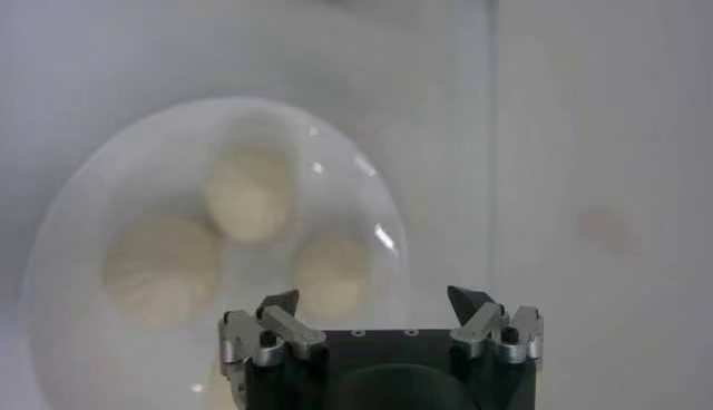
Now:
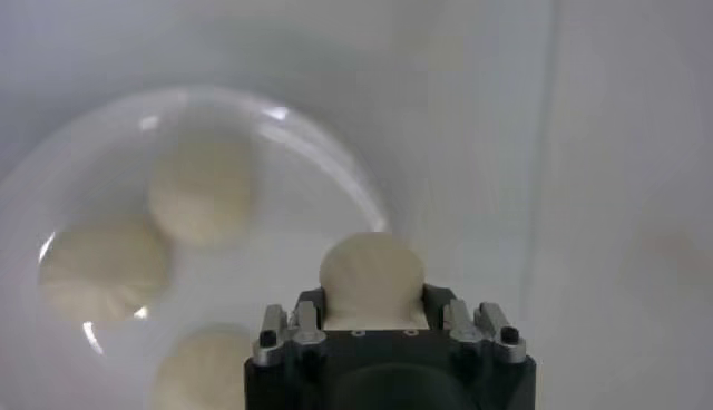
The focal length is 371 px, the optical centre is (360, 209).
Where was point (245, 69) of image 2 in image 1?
[297, 45]
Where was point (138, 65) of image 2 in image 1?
[200, 34]
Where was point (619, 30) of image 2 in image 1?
[599, 24]
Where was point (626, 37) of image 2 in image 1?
[604, 29]
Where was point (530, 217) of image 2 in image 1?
[541, 180]
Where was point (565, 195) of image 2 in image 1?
[568, 158]
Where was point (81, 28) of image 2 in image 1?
out of view
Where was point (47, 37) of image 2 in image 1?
out of view
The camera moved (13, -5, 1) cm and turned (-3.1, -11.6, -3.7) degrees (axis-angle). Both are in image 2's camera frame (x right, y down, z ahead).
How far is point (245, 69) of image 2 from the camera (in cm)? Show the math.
In image 1: (297, 45)
Lens distortion: small
Without the rotation = (297, 45) rotated by (3.1, 11.6, 3.7) degrees = (384, 21)
Disparity in x = 384 − 245 = 139 px
Pixels from centre = 384 − 360 = 24 px
Depth = (focal length × move right − pixels from centre × move ahead) ÷ disparity = (371 × 13 − 24 × 1) ÷ 139 = (4823 − 24) ÷ 139 = 4799 ÷ 139 = 34.5 cm
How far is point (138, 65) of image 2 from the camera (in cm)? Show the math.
In image 1: (200, 34)
Lens distortion: small
Without the rotation = (200, 34) rotated by (3.1, 11.6, 3.7) degrees = (291, 13)
Disparity in x = 291 − 138 = 153 px
Pixels from centre = 291 − 360 = -69 px
Depth = (focal length × move right − pixels from centre × move ahead) ÷ disparity = (371 × 13 − (-69) × 1) ÷ 153 = (4823 − (-69)) ÷ 153 = 4892 ÷ 153 = 32.0 cm
